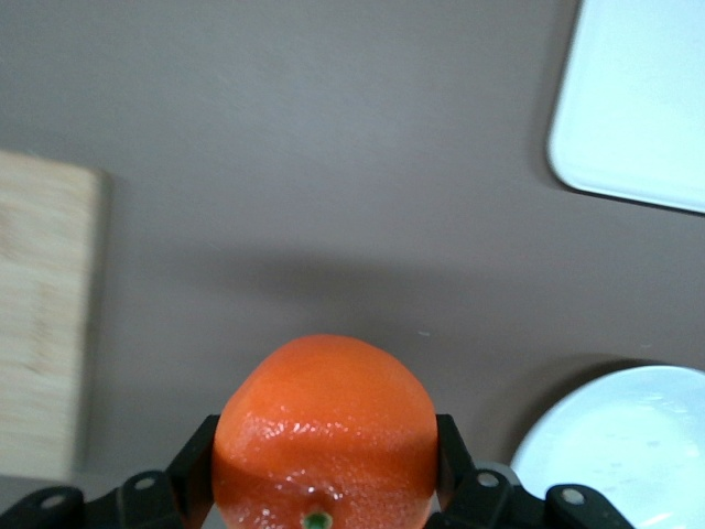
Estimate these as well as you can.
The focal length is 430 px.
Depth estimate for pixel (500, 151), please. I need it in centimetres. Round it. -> 32
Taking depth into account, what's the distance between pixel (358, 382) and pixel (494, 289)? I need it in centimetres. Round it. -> 24
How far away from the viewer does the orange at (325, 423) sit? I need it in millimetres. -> 124
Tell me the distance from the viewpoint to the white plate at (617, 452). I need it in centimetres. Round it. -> 37
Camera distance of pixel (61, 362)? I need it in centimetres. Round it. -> 31
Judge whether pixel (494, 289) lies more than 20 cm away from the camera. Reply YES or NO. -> YES
